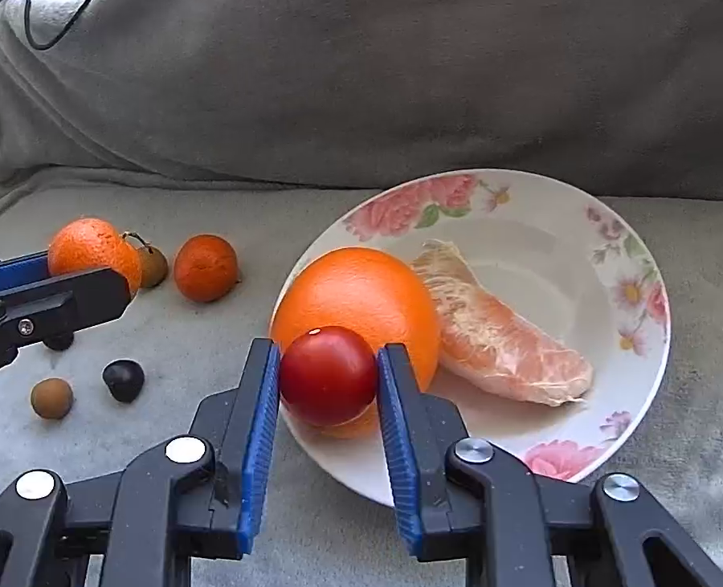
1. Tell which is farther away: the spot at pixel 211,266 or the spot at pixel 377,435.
the spot at pixel 211,266
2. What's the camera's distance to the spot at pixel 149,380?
approximately 26.1cm
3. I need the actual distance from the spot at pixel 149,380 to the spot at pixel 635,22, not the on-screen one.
approximately 31.7cm
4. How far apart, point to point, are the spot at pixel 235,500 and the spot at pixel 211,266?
approximately 21.4cm
